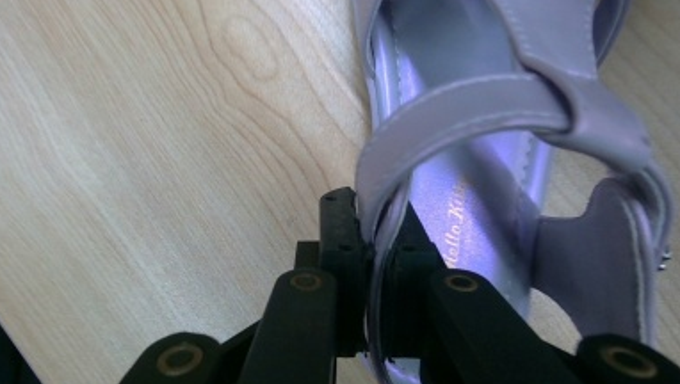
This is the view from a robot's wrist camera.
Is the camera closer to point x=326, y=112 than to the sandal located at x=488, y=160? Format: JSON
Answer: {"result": false}
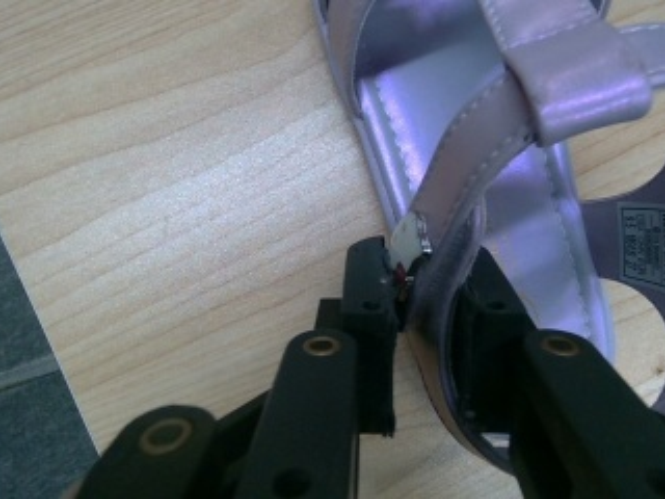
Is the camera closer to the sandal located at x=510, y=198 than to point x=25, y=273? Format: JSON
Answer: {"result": true}
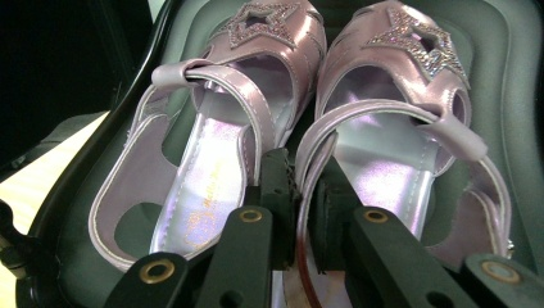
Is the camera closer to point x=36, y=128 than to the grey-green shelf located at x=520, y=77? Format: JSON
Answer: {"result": false}
